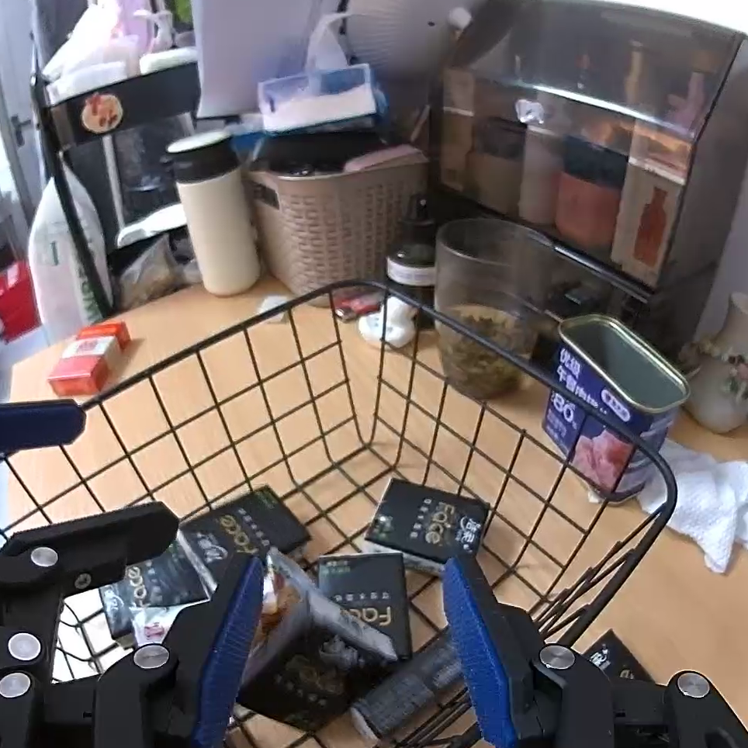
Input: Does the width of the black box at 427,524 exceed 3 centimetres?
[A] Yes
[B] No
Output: [A] Yes
